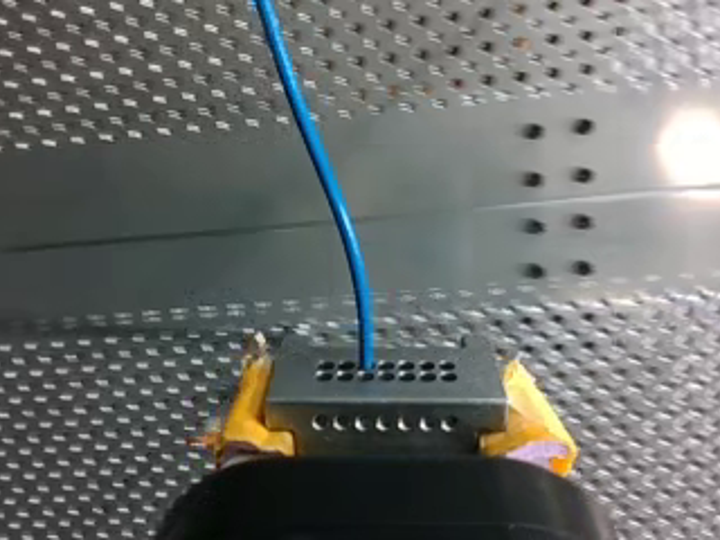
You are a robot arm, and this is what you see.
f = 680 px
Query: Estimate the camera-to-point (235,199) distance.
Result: That's 458 millimeters.
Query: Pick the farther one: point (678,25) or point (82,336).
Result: Point (82,336) lies farther out.
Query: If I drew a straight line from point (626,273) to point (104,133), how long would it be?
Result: About 356 millimeters, straight-line.
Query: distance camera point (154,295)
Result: 476 millimeters.
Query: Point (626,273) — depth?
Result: I'd say 439 millimeters.
